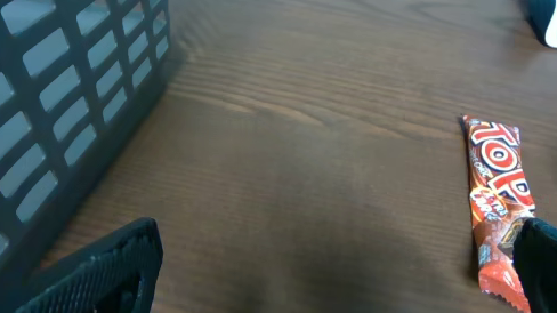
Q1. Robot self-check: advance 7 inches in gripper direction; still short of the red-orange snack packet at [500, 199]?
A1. nope

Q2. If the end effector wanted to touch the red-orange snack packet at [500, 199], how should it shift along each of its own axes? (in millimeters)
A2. 121 millimeters right, 106 millimeters down, 142 millimeters forward

